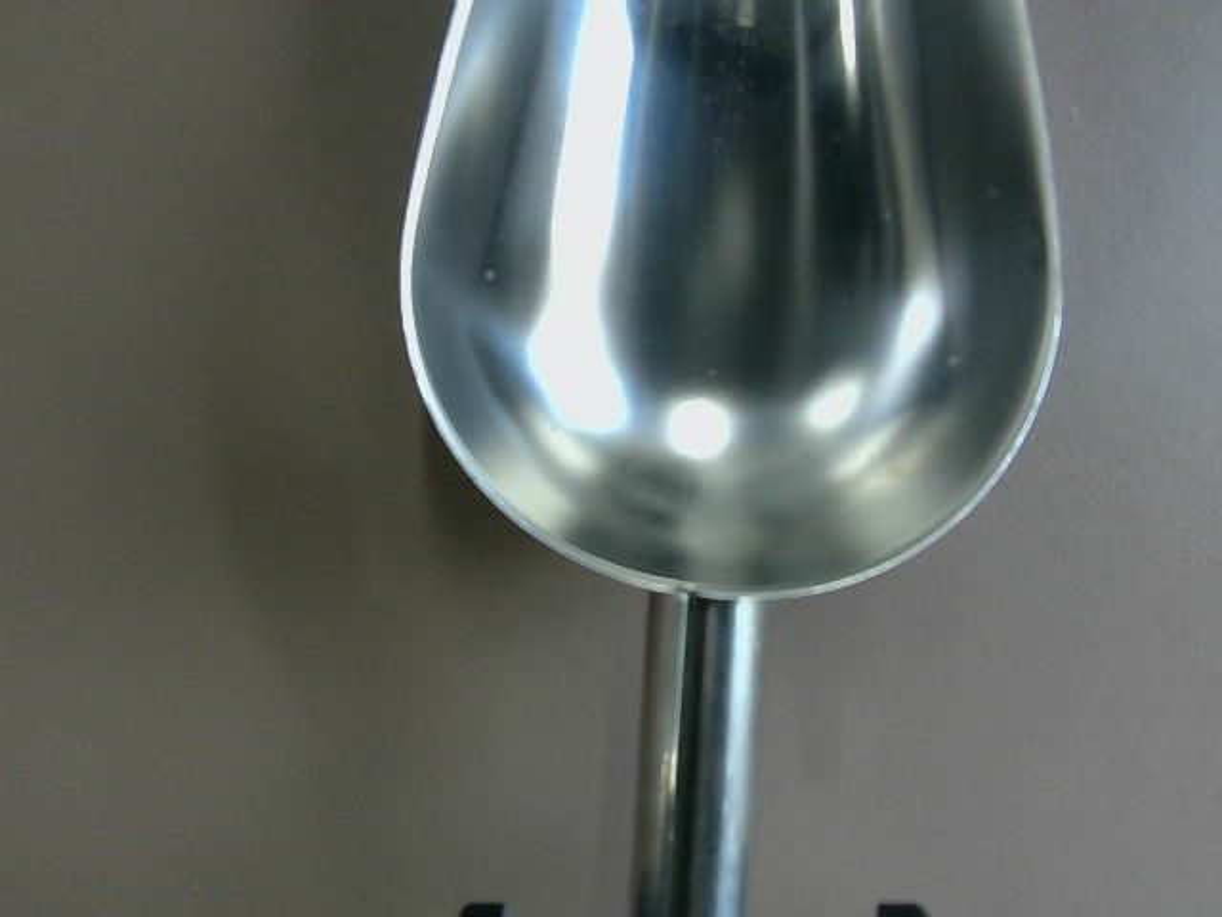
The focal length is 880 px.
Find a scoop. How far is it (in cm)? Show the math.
Pixel: (732, 287)
Opposite edges: (457, 458), (1011, 458)
Apparent size = 1011 - 457 = 554 px
Actual size ~ 9.0 cm
Distance = focal length * actual size / apparent size = 880 * 9.0 / 554 = 14.3 cm
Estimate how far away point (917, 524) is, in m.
0.14
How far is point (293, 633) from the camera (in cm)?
17.7
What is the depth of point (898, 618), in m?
0.18
